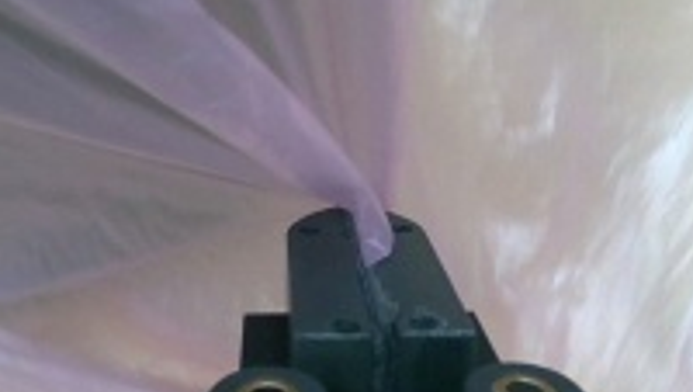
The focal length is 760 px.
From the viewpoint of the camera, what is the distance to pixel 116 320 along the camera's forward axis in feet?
0.526

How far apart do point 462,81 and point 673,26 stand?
0.165ft

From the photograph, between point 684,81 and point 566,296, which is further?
point 684,81

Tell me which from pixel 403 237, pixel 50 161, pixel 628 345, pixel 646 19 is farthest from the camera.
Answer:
pixel 646 19

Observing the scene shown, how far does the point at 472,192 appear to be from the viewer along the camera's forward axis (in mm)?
170

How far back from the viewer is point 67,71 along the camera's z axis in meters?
0.148

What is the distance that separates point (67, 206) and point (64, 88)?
0.091ft

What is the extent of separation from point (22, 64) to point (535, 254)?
11.2cm

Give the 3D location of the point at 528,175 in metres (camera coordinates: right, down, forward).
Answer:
(0.039, -0.004, 0.169)

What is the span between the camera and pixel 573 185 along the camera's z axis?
167 millimetres

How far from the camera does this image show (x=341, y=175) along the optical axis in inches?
5.05

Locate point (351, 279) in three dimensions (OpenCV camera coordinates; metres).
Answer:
(0.000, 0.010, 0.091)

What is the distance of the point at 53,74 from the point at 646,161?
0.126m

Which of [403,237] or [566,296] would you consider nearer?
[403,237]

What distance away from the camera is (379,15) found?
0.150 meters

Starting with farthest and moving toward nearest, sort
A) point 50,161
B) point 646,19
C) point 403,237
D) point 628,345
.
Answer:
1. point 646,19
2. point 50,161
3. point 628,345
4. point 403,237

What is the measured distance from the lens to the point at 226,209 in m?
0.164

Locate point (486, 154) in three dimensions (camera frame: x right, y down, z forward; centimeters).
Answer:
(3.1, -0.9, 17.3)

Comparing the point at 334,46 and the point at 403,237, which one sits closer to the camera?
the point at 403,237

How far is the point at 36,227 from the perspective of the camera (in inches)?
6.41

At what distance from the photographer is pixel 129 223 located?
163 mm

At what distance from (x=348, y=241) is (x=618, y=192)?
0.082 m
